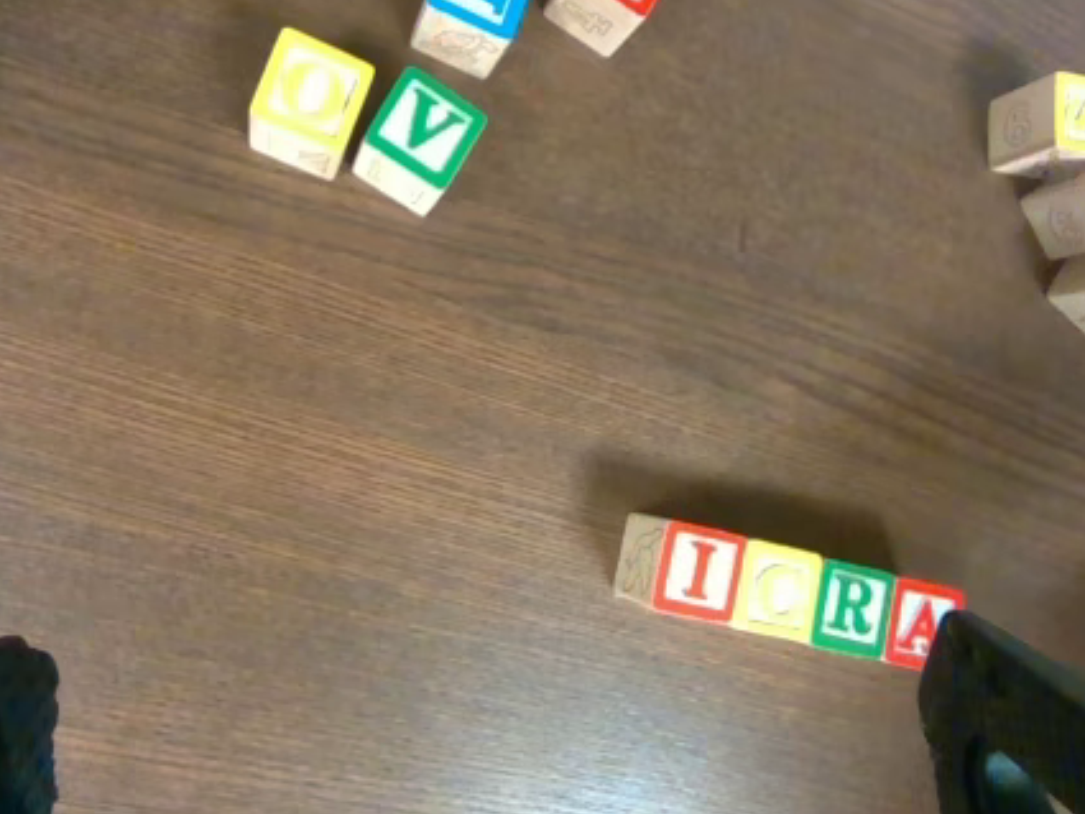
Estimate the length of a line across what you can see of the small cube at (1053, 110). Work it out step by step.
True size ≈ 3.5 cm
Endpoints: (1053, 75), (1053, 164)
Size in pixels = 164 − 75 = 89 px
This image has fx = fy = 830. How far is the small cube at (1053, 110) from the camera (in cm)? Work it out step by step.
Depth = focal length × true size ÷ size in pixels = 830 × 3.5 ÷ 89 = 32.6 cm
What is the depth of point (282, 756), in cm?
26.5
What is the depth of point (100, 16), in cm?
26.5
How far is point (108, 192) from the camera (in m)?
0.262
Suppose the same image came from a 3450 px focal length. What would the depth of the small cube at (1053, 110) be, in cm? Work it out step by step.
Depth = focal length × true size ÷ size in pixels = 3450 × 3.5 ÷ 89 = 135.7 cm
